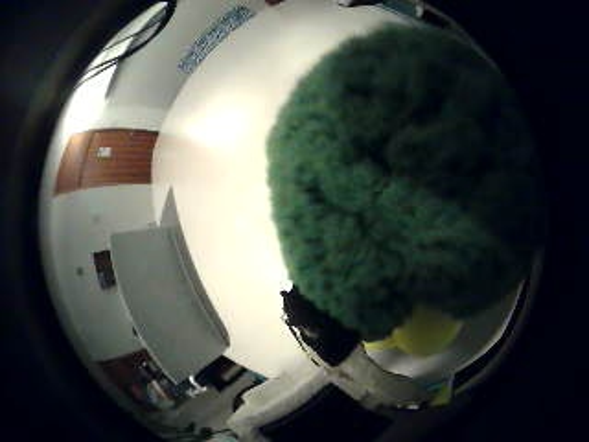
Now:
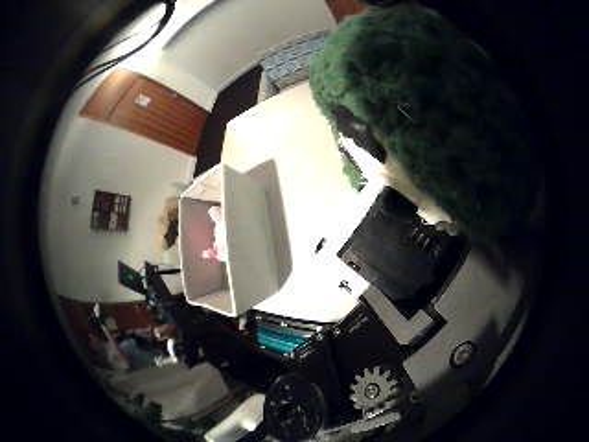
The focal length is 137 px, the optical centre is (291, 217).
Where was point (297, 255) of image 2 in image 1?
[223, 318]
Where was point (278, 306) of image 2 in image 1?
[239, 359]
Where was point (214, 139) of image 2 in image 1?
hidden
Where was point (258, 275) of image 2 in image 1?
[189, 344]
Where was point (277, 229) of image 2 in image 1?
[197, 285]
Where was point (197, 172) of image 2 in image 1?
hidden
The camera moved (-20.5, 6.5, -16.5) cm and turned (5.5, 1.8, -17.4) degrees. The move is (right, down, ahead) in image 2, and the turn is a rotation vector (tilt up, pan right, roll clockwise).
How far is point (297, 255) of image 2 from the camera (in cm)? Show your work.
In image 1: (223, 318)
Lens distortion: too large to triangulate
Estimated depth ≈ 35.0 cm
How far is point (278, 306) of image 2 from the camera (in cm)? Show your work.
In image 1: (239, 359)
Lens distortion: too large to triangulate
Estimated depth ≈ 35.4 cm
